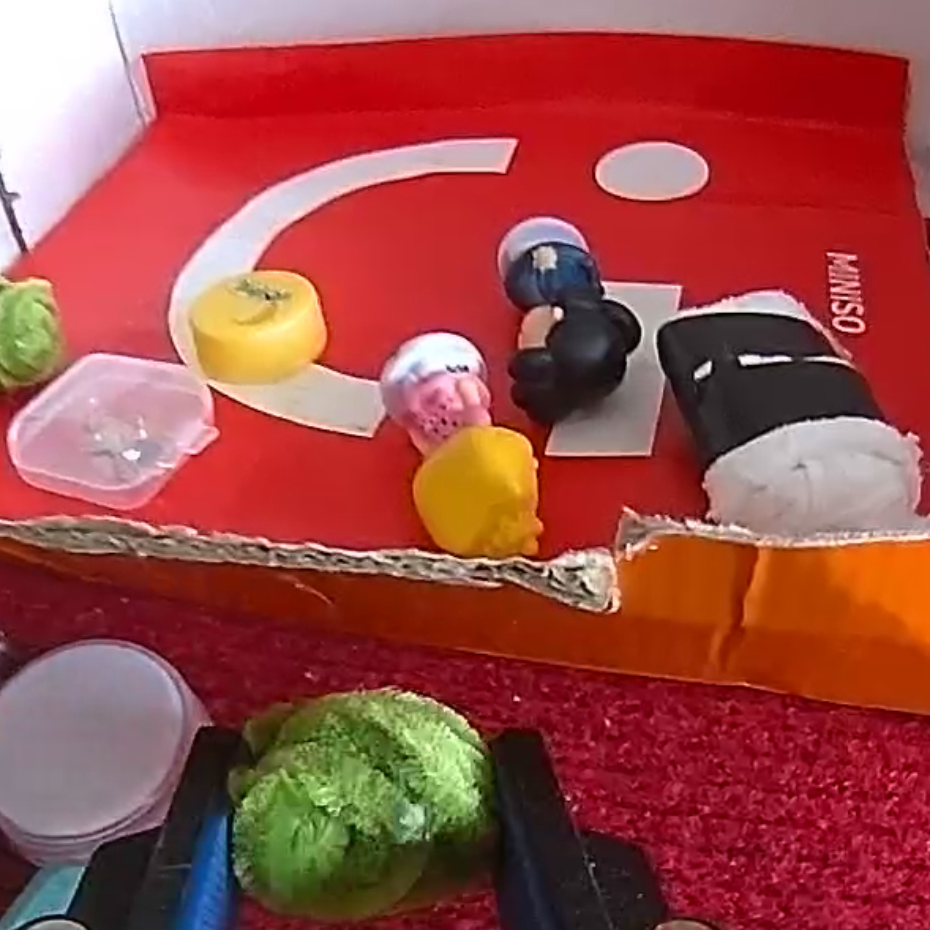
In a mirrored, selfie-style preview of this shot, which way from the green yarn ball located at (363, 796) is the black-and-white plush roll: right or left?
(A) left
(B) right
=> (A)
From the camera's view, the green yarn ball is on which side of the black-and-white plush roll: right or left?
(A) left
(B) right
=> (A)
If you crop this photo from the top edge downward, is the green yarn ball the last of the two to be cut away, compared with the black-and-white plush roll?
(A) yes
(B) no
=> (A)
